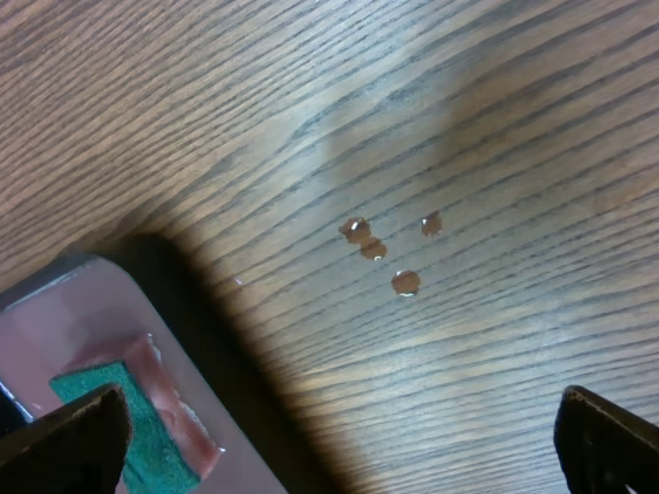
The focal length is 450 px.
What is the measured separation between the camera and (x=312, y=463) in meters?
0.261

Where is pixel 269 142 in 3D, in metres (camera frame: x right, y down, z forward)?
(-0.026, -0.046, 0.198)

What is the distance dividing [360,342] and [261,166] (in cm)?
10.1

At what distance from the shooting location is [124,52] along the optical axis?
0.196m

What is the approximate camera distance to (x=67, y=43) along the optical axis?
0.199 m

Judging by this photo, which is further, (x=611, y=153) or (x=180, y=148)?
(x=180, y=148)

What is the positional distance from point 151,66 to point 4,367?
0.221 meters

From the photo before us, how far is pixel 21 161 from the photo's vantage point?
229 millimetres

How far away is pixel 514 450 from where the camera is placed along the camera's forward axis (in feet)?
0.772

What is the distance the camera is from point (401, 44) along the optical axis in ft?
0.563

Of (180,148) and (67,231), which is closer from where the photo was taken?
(180,148)

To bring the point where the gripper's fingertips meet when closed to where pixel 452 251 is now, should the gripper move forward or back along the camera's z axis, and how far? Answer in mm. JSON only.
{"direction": "forward", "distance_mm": 105}

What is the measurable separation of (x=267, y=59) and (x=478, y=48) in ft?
0.277

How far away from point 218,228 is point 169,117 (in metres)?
0.056

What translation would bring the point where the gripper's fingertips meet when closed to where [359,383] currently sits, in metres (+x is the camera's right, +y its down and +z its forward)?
(0.014, 0.039, 0.144)

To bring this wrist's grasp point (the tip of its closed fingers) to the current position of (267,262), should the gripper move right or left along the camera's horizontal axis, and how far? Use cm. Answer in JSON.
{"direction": "left", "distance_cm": 3.3}

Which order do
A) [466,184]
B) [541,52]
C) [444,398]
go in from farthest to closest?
[444,398] > [466,184] > [541,52]

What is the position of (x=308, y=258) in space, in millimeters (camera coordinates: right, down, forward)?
(-10, 6, 217)

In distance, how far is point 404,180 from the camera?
19.2cm

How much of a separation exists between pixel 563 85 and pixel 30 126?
24.2 cm

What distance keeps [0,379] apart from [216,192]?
0.209 m

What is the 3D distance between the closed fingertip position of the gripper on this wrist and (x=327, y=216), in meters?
0.121

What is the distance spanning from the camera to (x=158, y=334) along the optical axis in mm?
250

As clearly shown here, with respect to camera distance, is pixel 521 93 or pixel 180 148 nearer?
pixel 521 93

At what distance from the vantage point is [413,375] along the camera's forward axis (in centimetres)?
23.0

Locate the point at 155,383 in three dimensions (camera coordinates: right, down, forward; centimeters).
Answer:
(-9.7, 7.6, 25.1)

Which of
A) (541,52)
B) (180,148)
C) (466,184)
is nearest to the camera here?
(541,52)
